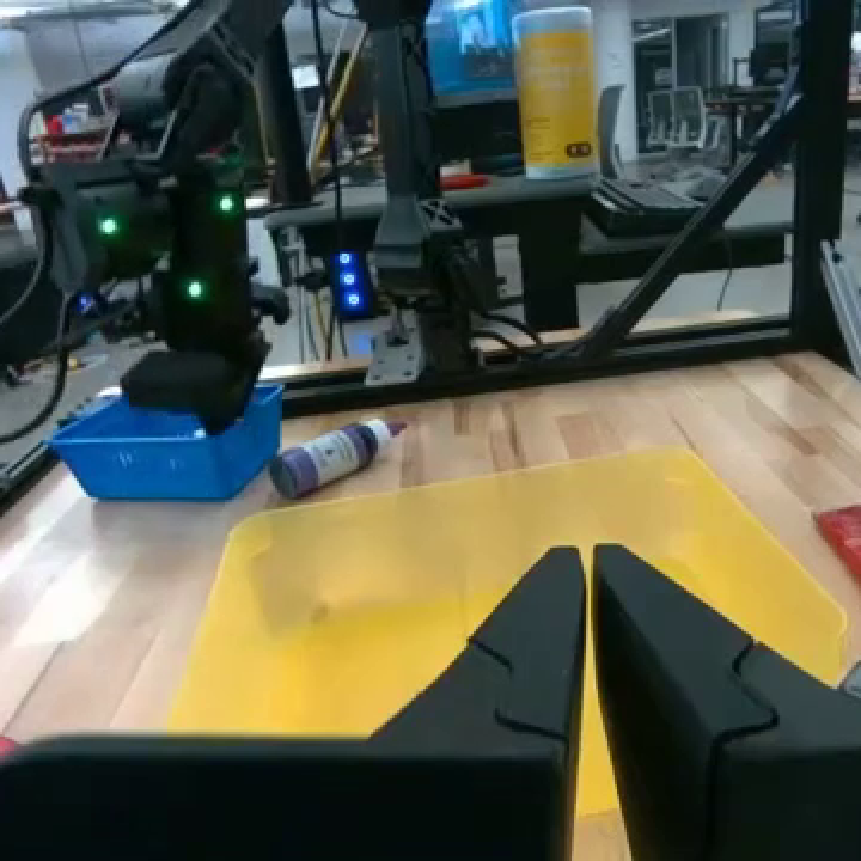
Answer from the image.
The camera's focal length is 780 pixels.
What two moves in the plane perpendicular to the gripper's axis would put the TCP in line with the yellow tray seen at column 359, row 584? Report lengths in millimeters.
Left by 103 millimeters / down by 179 millimeters
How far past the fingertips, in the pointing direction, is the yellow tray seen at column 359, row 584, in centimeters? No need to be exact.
About 30 centimeters
